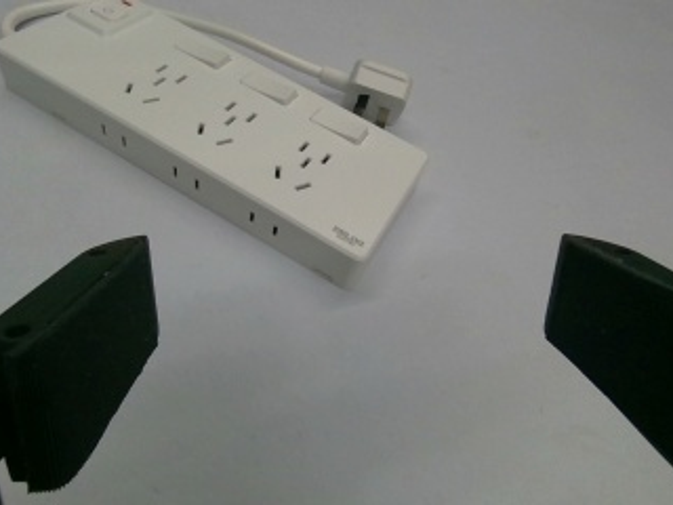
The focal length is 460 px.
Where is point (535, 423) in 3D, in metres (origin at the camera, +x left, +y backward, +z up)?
(-0.084, -0.196, -0.073)

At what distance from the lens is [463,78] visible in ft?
1.108

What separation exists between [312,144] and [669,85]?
36.8 centimetres

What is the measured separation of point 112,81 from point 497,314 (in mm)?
222

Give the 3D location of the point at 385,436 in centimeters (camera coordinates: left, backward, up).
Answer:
(-1.9, -17.9, -7.2)

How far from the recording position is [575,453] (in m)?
0.193

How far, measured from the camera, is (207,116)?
0.223 meters

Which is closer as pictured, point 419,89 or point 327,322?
point 327,322

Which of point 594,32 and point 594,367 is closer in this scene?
point 594,367

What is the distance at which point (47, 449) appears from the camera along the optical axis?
6.3cm

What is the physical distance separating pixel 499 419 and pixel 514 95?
24.4 cm

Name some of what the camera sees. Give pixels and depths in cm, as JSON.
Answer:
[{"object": "strip", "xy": [215, 137], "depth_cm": 21.5}]

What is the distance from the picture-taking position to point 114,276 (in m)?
0.078

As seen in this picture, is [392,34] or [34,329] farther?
[392,34]

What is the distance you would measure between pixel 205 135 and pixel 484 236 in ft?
0.509

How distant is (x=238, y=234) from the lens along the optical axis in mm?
216

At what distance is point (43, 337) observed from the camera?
0.061 meters

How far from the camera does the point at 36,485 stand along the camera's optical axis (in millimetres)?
63
